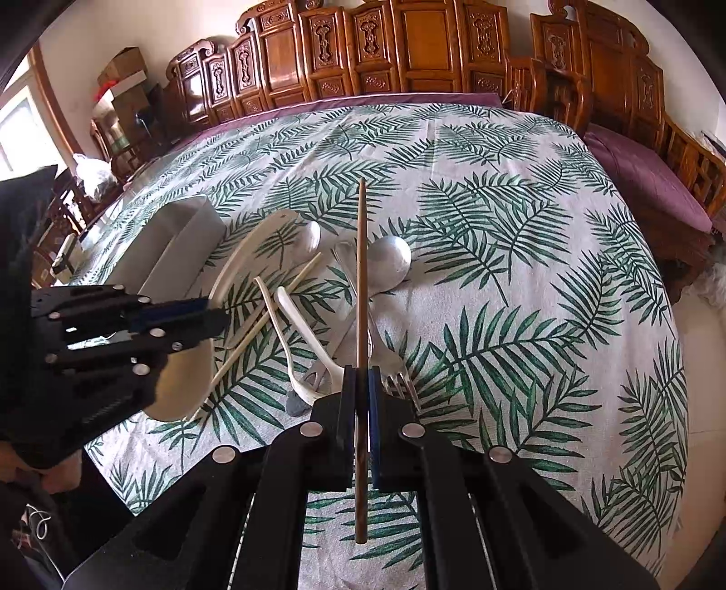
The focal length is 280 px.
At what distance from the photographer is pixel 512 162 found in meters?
0.312

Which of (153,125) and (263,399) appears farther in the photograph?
(153,125)

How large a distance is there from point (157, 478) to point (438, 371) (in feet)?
0.825

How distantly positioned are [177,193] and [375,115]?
444 millimetres

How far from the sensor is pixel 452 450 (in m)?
0.070

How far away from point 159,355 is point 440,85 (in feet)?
4.208

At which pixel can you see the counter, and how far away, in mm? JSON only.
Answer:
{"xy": [521, 272], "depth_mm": 212}

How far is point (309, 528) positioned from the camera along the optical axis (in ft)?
0.438

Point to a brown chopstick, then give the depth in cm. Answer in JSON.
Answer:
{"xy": [360, 282], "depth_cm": 14.3}

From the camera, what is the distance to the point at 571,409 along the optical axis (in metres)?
0.144

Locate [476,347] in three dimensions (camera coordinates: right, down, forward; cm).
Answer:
(8.1, 2.9, 18.5)

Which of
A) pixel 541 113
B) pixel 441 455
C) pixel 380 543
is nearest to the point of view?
pixel 441 455

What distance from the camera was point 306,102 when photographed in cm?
107.4

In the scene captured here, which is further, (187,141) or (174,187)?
(187,141)

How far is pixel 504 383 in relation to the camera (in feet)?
0.547

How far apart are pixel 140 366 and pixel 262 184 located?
359 mm

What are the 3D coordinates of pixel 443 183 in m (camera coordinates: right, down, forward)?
(0.098, -0.145, 0.299)

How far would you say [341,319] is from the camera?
21.8 centimetres

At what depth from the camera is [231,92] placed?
1.113 meters
